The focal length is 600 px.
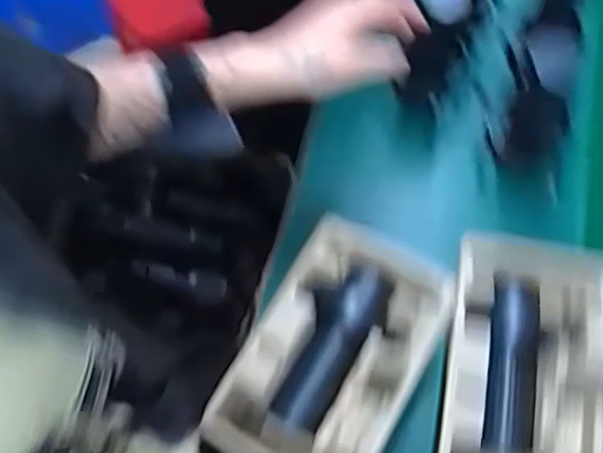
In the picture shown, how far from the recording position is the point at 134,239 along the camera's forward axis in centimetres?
102.6

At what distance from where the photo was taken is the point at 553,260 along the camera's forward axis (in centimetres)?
54.5

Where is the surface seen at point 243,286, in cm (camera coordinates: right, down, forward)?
(-9.9, 10.4, 103.5)

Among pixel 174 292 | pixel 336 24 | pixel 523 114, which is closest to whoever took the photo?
pixel 336 24

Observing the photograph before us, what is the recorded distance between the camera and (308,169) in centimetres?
87.7

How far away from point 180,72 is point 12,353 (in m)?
0.287

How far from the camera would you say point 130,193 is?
1025 mm

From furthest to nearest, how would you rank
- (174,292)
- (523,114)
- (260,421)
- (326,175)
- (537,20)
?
(174,292), (326,175), (523,114), (537,20), (260,421)

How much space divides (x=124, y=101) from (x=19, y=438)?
0.944 feet

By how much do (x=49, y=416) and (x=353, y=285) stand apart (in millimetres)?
360

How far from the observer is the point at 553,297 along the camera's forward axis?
1.752ft

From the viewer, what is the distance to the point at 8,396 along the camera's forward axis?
0.213 m

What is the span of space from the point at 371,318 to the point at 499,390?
0.131 m

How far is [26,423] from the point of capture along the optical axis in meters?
0.220

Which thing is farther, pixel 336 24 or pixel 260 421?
pixel 260 421

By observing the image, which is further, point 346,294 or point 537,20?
point 537,20

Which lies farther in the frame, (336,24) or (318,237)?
(318,237)

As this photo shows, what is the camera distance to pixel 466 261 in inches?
21.53

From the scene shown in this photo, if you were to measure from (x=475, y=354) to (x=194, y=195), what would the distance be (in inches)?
25.71

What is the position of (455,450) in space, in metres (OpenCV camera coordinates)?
(0.127, 0.184, 0.481)

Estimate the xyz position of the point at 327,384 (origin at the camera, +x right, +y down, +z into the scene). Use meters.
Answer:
(0.025, 0.148, 0.554)

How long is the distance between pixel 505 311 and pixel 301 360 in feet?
0.636

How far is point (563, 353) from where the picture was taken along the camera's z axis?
1.702 feet
